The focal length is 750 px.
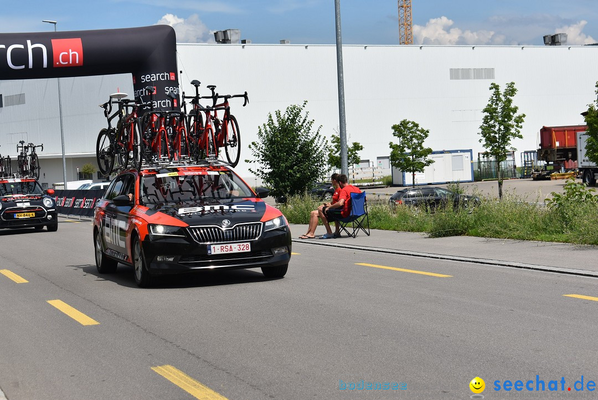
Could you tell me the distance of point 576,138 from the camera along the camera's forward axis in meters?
54.1

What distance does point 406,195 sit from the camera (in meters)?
27.5

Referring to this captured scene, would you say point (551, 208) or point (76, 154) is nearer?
point (551, 208)

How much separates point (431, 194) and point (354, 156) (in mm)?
32071

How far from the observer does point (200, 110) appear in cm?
1386

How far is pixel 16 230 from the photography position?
27484 millimetres

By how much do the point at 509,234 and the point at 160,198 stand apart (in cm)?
714

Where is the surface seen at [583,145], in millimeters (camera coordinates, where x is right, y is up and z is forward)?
(17476, 3318, 46031)

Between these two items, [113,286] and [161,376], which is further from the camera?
[113,286]

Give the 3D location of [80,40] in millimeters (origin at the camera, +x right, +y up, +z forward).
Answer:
(-6722, 4916, 23047)

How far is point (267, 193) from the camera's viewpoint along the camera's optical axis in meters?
11.2

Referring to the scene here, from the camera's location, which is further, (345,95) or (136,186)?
(345,95)

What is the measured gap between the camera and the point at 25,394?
532 centimetres

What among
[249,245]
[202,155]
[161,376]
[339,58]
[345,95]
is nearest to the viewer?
[161,376]

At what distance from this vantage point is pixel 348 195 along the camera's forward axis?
1703cm

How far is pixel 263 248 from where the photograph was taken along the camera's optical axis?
10008 mm

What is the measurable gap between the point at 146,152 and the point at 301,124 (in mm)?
12549

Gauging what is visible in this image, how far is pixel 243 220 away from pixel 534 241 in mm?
6330

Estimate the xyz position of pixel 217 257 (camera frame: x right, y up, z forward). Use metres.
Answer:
(-1.07, -0.76, 9.77)

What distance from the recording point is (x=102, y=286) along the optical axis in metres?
10.7

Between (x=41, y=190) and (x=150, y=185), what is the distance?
1609 centimetres

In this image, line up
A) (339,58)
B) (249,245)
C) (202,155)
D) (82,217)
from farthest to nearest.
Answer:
(82,217) → (339,58) → (202,155) → (249,245)

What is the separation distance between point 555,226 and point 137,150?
7.94m
